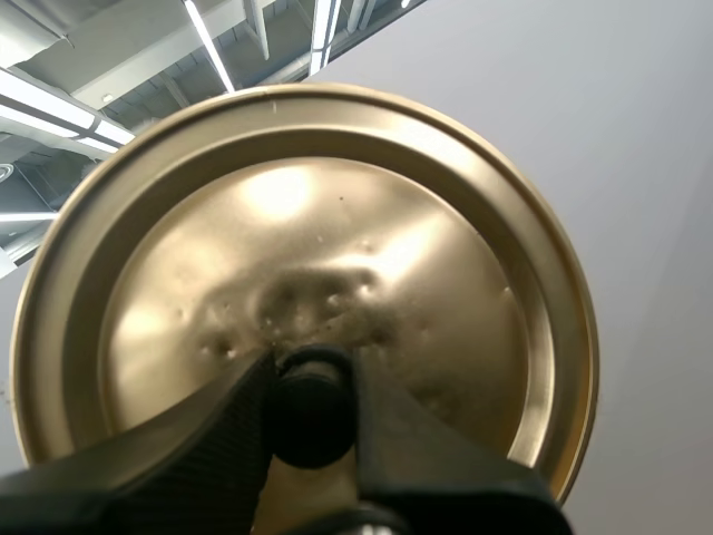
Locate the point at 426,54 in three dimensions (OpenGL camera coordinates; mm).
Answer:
(61, 208, -423)

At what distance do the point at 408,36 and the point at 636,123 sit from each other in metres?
0.28

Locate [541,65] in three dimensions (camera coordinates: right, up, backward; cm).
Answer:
(18.6, 21.0, -44.9)

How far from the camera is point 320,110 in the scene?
153 millimetres

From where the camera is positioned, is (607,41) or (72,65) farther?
(72,65)

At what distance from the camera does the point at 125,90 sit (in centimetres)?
337.2

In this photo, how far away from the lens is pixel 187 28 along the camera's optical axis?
2990 mm

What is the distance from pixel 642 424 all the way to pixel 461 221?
0.55 meters

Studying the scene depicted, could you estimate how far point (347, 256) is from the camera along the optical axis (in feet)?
0.51

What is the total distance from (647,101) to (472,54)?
216mm

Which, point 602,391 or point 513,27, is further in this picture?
point 602,391

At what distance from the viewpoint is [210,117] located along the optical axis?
150 millimetres

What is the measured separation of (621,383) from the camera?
533 millimetres

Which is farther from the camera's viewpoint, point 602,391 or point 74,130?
point 74,130

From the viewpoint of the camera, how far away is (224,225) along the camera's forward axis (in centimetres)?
15.3

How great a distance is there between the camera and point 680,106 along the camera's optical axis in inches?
19.21

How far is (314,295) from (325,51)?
406.8 cm

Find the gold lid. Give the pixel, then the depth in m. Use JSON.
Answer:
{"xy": [445, 279], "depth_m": 0.158}
